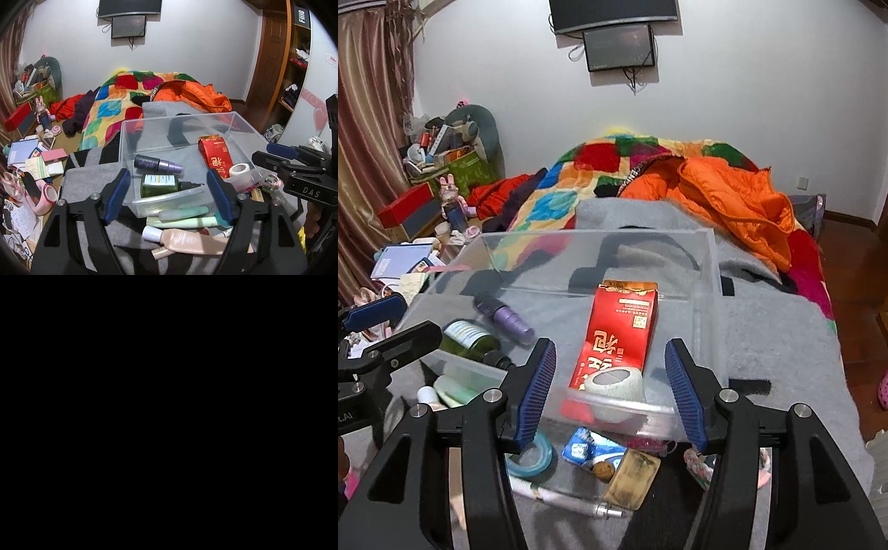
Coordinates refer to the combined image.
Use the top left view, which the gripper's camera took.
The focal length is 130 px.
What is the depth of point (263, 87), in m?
1.644
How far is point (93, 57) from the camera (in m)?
1.200
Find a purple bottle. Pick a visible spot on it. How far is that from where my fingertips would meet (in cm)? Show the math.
Where the fingertips would meet: at (169, 170), depth: about 13.1 cm
Purple bottle: at (158, 164), depth: about 22.0 cm
Ahead = object depth - fingertip depth = 22.0 - 13.1 = 8.9 cm
Right of the fingertips: about -1.8 cm
Down from the fingertips: about 1.4 cm
Straight-line distance = sqrt(ahead^2 + right^2 + down^2) = sqrt(8.9^2 + (-1.8)^2 + 1.4^2) = 9.2 cm
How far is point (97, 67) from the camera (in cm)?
130.5
